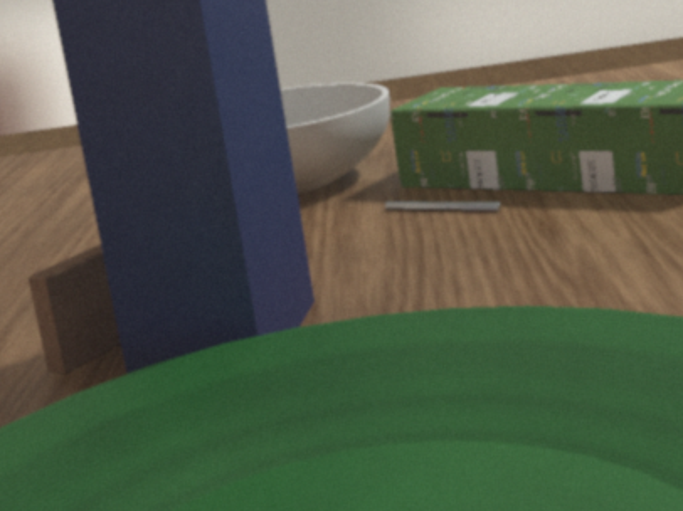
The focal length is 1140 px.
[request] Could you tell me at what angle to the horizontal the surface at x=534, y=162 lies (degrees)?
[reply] 90
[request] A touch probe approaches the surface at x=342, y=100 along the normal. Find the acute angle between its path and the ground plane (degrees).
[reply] 10
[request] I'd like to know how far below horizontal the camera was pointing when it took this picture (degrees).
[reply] 18
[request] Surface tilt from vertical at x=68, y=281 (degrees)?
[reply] 1
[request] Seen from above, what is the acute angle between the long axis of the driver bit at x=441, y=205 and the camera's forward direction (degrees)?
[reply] 58
